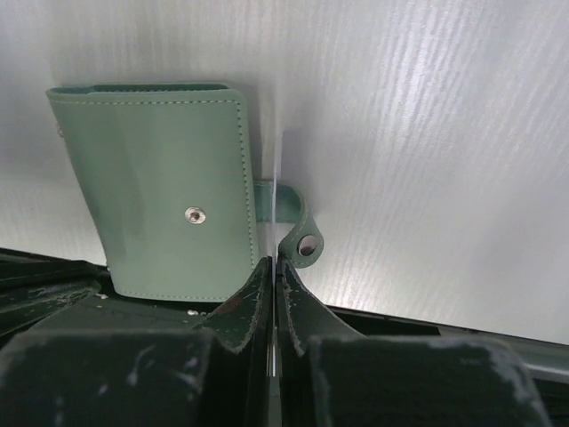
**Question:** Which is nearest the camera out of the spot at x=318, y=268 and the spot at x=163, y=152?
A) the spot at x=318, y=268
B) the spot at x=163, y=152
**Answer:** B)

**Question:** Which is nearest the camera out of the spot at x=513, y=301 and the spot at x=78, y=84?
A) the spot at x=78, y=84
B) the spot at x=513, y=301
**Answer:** A)

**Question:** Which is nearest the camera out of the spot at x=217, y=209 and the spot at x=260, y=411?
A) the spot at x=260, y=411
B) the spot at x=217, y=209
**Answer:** A)

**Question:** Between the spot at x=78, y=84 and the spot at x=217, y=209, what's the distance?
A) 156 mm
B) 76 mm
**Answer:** B)

